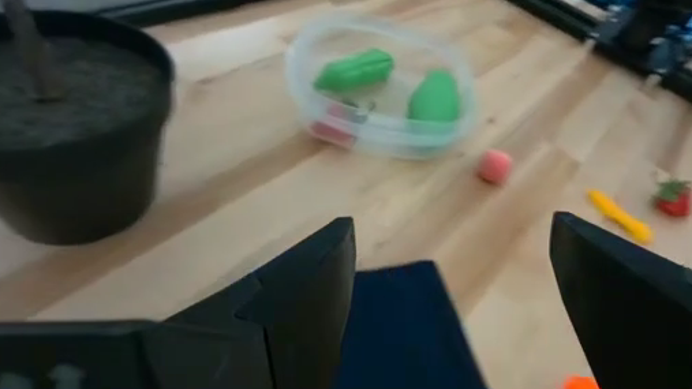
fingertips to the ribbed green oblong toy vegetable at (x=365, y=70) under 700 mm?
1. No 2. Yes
2
